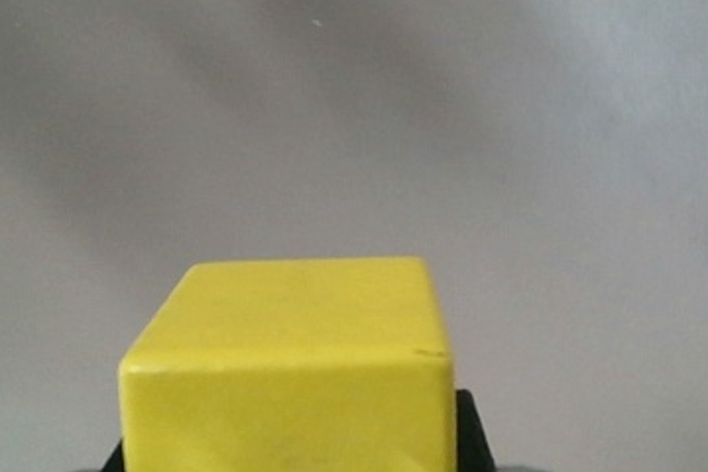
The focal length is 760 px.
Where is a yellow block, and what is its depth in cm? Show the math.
Pixel: (288, 415)
Edges: (124, 437), (453, 437)
Size in the image = 453 - 124 = 329 px
Actual size ≈ 5.1 cm
Distance = focal length * actual size / size in the image = 760 * 5.1 / 329 = 11.8 cm
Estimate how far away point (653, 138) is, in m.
0.369
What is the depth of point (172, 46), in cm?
40.3
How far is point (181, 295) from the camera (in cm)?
14.7
